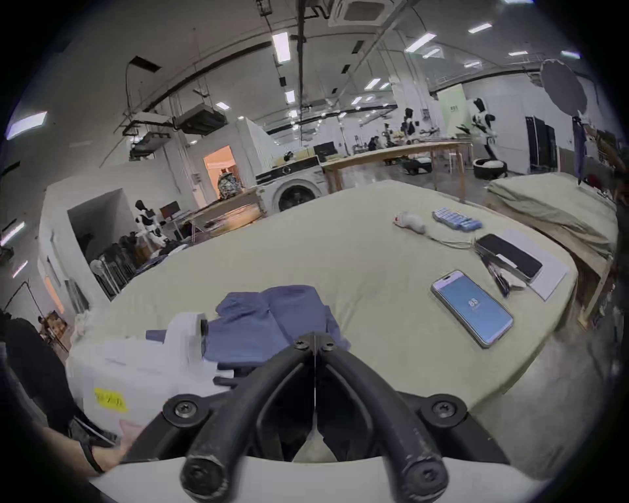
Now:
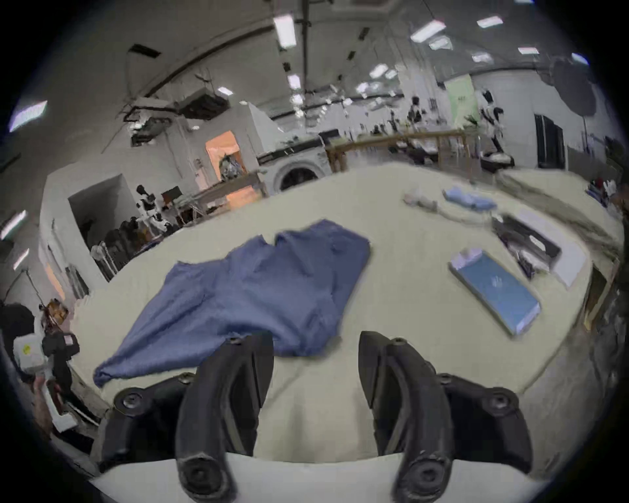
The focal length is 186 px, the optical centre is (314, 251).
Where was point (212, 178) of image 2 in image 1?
[210, 195]
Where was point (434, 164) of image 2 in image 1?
[428, 173]
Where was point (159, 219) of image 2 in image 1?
[158, 234]
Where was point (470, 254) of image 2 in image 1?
[451, 278]
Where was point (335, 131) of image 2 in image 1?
[330, 143]
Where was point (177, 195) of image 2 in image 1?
[176, 210]
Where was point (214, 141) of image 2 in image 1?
[212, 156]
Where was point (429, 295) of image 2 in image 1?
[412, 316]
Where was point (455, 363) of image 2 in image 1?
[431, 374]
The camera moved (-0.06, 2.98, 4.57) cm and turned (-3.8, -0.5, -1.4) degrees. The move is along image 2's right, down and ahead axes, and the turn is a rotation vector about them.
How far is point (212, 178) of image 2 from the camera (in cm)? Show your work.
Match in image 1: (210, 195)
Lens distortion: too large to triangulate
Depth by eye ≈ 577.7 cm
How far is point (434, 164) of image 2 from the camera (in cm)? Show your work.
Match in image 1: (428, 173)
Lens distortion: too large to triangulate
Depth by eye ≈ 329.6 cm
